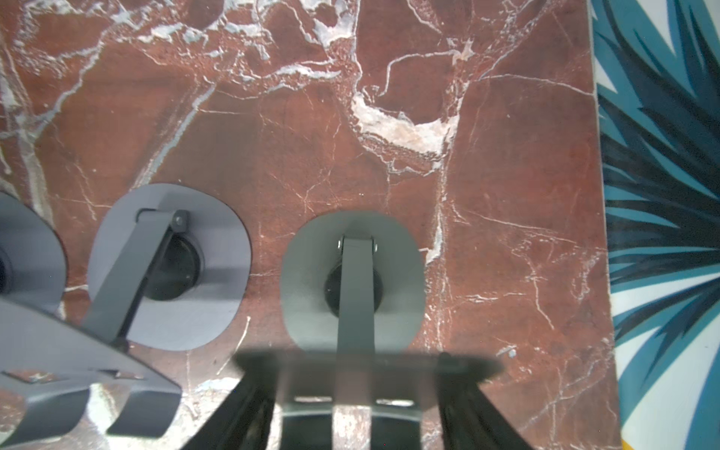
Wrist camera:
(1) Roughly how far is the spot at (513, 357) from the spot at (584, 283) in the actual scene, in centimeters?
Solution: My estimate is 6.3 cm.
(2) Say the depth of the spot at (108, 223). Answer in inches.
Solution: 5.5 in from the camera.
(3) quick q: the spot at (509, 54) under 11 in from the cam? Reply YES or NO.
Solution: YES
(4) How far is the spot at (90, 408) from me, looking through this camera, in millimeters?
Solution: Maybe 136 mm.
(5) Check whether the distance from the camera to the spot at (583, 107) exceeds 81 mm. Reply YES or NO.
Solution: YES
